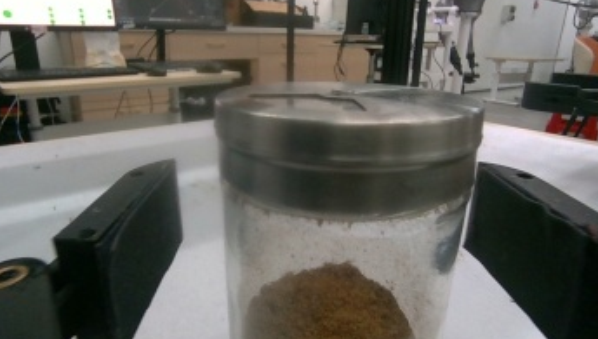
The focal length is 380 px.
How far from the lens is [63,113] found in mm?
2577

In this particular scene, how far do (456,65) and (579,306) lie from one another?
3.17m

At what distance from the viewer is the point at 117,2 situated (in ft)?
4.72

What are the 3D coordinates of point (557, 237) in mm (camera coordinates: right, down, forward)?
(47, 12, 71)

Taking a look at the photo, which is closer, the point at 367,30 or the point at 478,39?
the point at 367,30

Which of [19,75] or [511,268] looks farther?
[19,75]

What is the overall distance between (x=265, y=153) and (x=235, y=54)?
2.91 m

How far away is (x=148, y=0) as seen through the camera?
1.53 m

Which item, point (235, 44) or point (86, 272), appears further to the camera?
point (235, 44)

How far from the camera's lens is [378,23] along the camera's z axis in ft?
6.96

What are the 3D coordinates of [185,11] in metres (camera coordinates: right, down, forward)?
(-0.505, -0.702, 1.631)

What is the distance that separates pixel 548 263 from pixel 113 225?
8.2cm

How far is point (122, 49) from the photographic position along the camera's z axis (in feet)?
7.51

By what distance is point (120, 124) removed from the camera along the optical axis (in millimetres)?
1676

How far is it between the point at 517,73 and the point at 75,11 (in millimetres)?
5470

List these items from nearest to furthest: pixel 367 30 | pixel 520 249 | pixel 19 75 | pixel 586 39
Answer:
pixel 520 249 → pixel 19 75 → pixel 367 30 → pixel 586 39

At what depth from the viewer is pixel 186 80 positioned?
51.95 inches

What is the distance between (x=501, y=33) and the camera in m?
5.40

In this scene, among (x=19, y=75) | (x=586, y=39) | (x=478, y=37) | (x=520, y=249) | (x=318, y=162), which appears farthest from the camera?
(x=478, y=37)

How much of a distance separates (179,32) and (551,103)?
2603 mm

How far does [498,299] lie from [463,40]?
3161 millimetres

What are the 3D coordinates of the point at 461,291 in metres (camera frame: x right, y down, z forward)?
(0.076, 0.057, 0.182)

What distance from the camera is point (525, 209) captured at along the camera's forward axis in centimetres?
7.9
